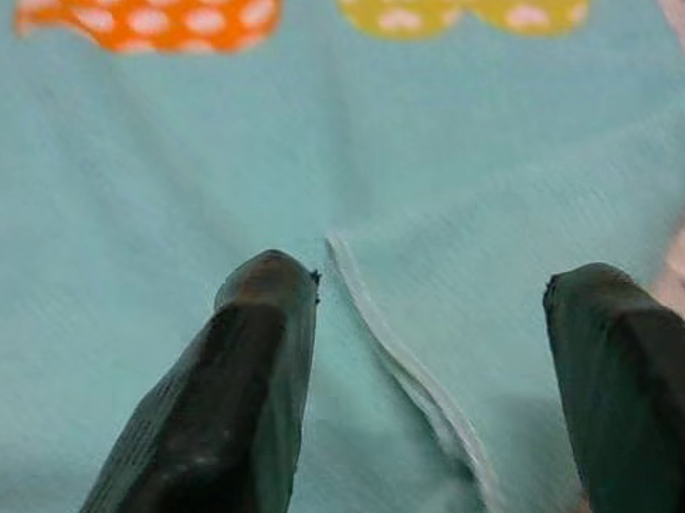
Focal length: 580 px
Where along the depth axis is the point at x=95, y=292, counting from the camera (mm)?
=> 184 mm.
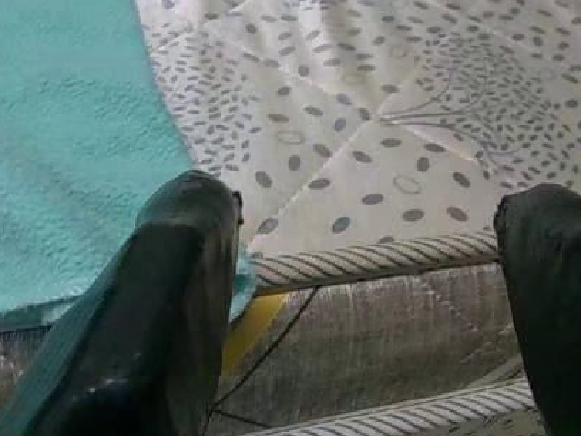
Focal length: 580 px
Where along the depth axis is the point at x=160, y=100, counting from the camera (mm)?
=> 236 mm.
